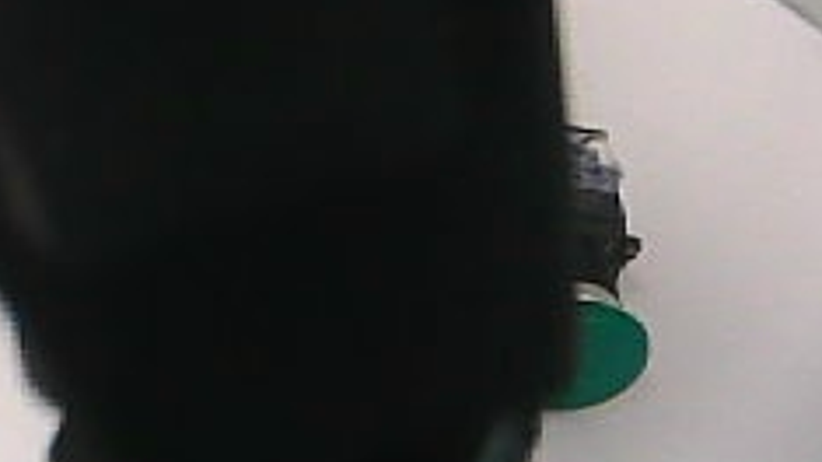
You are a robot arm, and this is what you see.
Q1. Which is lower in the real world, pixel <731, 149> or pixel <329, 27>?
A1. pixel <731, 149>

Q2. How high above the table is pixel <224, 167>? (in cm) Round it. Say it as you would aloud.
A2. twenty-nine centimetres

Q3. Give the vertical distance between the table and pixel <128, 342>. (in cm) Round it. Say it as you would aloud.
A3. twenty-eight centimetres

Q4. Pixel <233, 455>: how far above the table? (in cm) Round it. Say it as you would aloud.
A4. twenty-seven centimetres

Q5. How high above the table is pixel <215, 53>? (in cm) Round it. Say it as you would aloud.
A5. thirty centimetres

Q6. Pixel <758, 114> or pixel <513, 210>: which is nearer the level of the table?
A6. pixel <758, 114>

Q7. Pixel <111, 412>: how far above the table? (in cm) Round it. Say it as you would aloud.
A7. twenty-seven centimetres

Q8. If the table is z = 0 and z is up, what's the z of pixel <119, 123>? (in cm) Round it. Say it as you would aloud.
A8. twenty-nine centimetres

